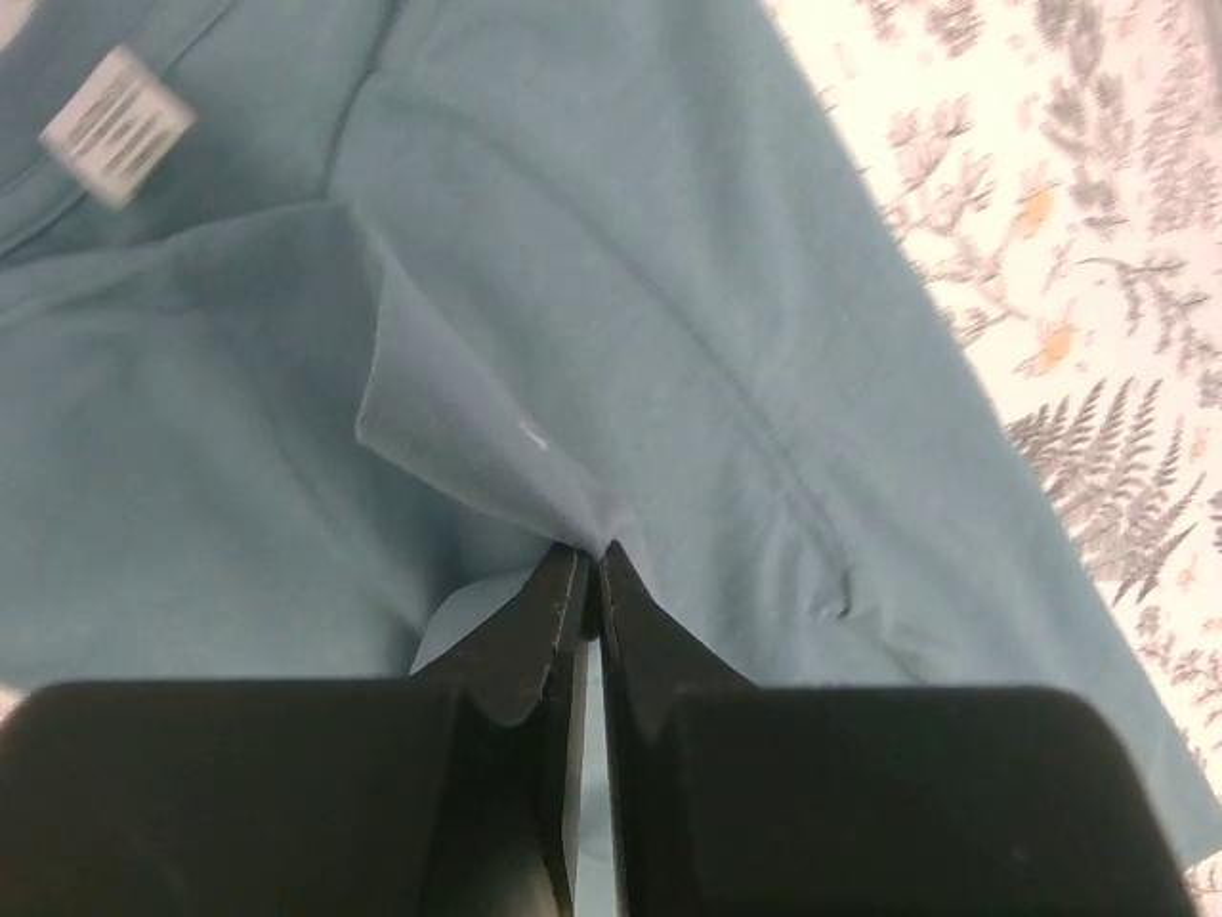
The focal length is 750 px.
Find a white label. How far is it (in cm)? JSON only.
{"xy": [121, 125], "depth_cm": 15.4}
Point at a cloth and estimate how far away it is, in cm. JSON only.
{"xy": [617, 199], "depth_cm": 21.3}
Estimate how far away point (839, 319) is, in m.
0.253
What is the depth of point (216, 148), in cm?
17.4
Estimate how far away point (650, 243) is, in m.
0.220
